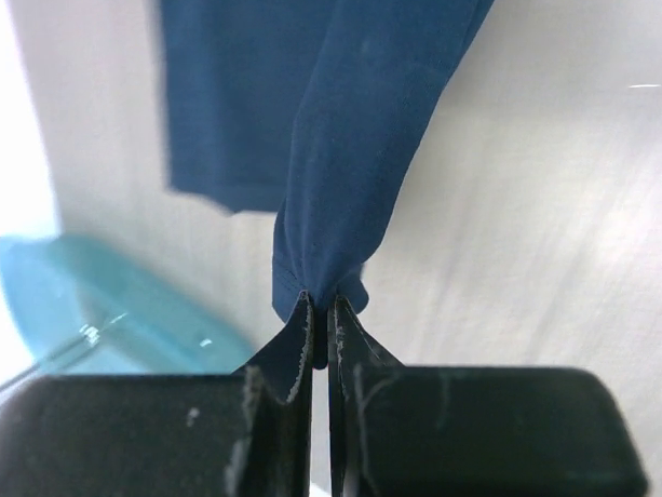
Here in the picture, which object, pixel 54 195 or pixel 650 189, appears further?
pixel 54 195

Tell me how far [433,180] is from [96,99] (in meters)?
0.328

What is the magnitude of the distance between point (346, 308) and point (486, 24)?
0.170 meters

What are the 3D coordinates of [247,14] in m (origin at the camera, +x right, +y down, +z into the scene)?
(-0.054, -0.152, 0.274)

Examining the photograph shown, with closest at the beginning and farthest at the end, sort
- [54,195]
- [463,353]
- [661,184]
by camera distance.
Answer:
[661,184] < [463,353] < [54,195]

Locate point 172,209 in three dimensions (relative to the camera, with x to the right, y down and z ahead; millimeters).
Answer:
(-151, -37, 403)

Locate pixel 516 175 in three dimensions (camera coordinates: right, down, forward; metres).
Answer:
(0.102, -0.040, 0.232)

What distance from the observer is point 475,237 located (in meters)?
0.259

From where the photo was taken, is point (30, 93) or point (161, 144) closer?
point (161, 144)

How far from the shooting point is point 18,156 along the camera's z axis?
471 mm

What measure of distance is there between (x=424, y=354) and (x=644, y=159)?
18.9 cm

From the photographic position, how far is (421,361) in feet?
1.065

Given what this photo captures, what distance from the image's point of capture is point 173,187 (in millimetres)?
388

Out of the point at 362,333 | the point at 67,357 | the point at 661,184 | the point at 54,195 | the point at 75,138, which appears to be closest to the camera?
the point at 362,333

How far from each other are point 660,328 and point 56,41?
518 mm

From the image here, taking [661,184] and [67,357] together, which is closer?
[661,184]

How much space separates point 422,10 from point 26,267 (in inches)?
20.77

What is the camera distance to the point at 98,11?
0.344 m

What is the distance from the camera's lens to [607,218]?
21.7 centimetres

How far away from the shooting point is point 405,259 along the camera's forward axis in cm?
29.2

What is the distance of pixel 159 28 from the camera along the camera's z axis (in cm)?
31.8

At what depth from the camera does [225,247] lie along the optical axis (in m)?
0.387

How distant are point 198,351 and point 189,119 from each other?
268 mm
